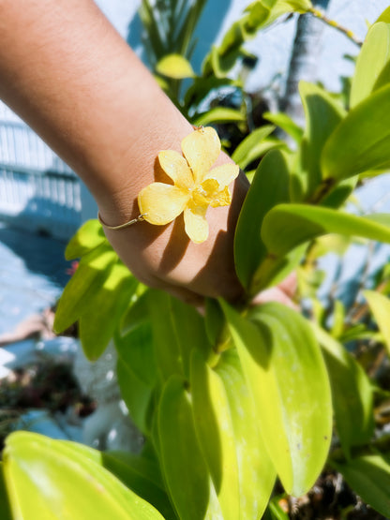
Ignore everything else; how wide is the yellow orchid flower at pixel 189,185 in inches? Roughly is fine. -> The yellow orchid flower at pixel 189,185 measures 2 inches across.
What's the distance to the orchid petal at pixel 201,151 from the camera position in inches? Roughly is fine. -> From the lens, the orchid petal at pixel 201,151 is about 11 inches away.
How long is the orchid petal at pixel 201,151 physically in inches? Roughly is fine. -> The object referred to as the orchid petal at pixel 201,151 is roughly 1 inch long.
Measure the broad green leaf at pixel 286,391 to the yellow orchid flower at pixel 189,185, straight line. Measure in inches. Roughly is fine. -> In the real scene, the broad green leaf at pixel 286,391 and the yellow orchid flower at pixel 189,185 are separated by 4 inches, point to point.
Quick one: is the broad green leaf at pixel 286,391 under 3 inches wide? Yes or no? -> Yes.
